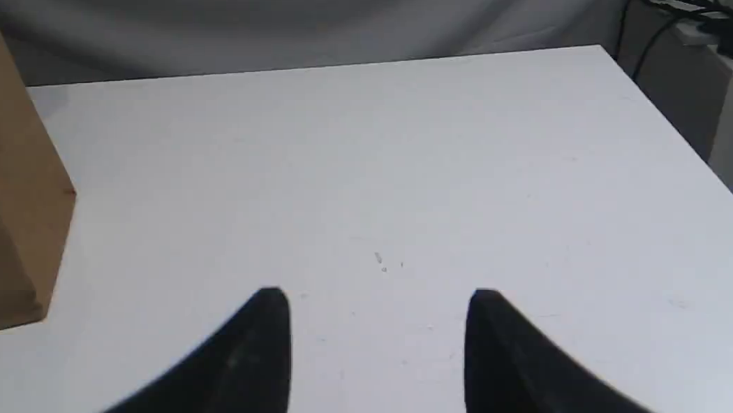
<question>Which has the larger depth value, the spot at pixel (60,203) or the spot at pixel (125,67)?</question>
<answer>spot at pixel (125,67)</answer>
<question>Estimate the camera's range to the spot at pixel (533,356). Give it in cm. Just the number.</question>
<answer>9.0</answer>
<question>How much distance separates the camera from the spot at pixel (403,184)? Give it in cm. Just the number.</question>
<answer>48.3</answer>
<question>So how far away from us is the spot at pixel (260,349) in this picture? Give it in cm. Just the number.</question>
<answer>9.4</answer>
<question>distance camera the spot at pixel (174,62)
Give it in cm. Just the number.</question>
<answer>104.5</answer>
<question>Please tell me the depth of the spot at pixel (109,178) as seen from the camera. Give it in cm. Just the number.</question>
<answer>51.7</answer>
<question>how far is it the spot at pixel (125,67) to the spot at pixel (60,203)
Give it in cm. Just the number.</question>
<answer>63.7</answer>
